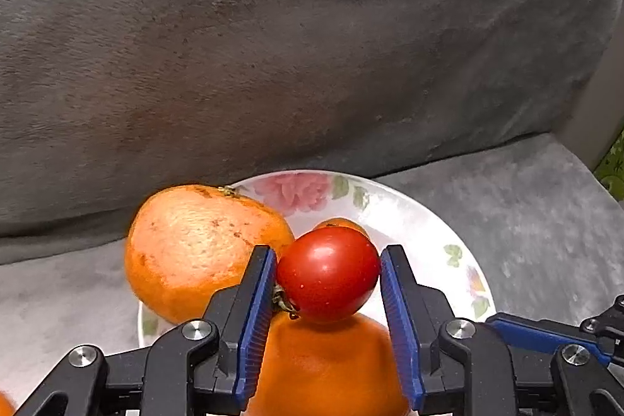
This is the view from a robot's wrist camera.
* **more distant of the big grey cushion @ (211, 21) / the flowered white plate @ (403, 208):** the flowered white plate
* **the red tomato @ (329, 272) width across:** 0.03 m
